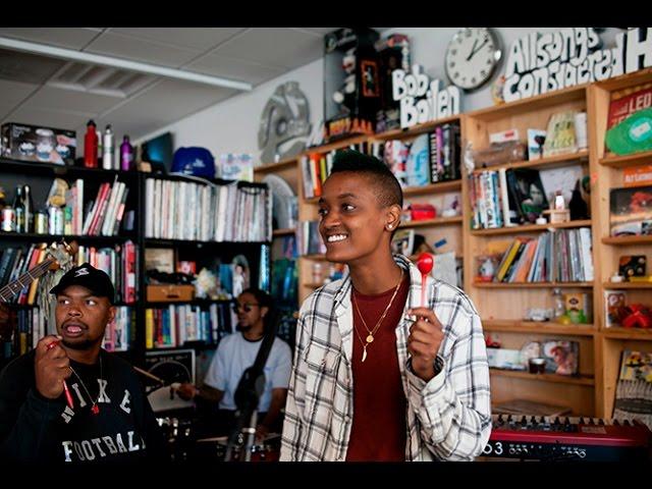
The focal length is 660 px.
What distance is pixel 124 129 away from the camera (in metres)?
6.74

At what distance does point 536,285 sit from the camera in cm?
308

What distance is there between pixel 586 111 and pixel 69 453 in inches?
100.0

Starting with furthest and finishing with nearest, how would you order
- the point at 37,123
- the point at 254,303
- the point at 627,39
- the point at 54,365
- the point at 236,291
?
1. the point at 37,123
2. the point at 236,291
3. the point at 254,303
4. the point at 627,39
5. the point at 54,365

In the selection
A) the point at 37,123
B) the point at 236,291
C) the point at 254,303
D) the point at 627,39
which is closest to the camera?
the point at 627,39

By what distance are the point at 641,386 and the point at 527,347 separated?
57 cm

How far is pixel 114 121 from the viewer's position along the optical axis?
6441 mm

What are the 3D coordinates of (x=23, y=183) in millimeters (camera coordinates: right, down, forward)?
(-1636, -328, 3596)

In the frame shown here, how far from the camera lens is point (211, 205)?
4.38m

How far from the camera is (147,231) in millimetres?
3988

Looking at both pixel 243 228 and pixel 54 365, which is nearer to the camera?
pixel 54 365

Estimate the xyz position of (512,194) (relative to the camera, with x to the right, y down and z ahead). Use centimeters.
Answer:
(89, -24, 316)

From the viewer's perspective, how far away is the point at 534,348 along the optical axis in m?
3.17

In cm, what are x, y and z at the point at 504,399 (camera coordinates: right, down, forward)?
(89, 77, 331)

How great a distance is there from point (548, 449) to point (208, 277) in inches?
113

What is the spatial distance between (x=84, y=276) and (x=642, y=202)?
2.24 meters

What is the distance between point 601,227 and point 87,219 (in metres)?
2.61

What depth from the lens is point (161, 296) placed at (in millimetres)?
4023

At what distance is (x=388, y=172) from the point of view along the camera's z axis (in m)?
1.59

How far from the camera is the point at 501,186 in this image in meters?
3.19

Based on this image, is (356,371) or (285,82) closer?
(356,371)

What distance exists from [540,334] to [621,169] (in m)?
0.86

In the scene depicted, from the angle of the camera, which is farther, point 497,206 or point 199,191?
point 199,191
